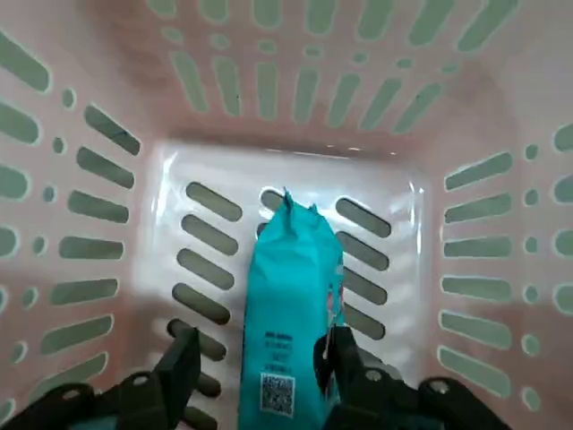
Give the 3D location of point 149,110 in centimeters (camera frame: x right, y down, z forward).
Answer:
(-6.6, -5.0, 16.4)

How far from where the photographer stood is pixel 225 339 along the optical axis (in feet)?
0.586

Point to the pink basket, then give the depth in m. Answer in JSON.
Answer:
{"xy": [99, 179], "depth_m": 0.140}

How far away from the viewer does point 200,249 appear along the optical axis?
0.605 ft

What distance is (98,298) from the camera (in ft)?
0.485

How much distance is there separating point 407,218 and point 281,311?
0.316 ft

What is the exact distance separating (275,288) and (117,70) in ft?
0.339

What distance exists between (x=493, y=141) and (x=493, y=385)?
94 millimetres

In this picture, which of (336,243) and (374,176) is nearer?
(336,243)

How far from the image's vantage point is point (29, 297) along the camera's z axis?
0.354ft

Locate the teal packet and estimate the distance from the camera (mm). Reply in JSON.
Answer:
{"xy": [291, 313], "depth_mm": 132}

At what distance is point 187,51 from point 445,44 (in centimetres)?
9.0

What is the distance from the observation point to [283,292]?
13.3cm

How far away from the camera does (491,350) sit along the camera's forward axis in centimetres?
13.1

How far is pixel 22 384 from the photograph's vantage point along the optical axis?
11.0 cm

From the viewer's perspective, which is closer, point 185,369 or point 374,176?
point 185,369

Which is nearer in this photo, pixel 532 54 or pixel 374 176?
pixel 532 54

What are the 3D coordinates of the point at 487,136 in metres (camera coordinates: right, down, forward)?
(0.082, -0.033, 0.141)

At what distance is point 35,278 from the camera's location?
11.0 cm
